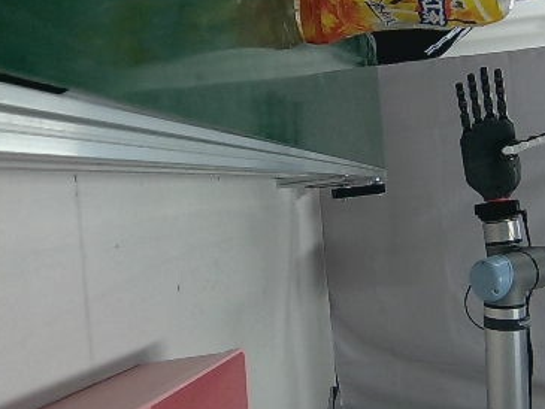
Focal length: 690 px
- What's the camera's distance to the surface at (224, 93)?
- 14.8in
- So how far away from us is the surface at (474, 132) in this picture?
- 52.7in
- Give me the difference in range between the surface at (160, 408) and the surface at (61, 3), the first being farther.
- 19.8in
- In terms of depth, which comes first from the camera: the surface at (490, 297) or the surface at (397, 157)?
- The surface at (490, 297)
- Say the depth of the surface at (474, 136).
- 52.7in
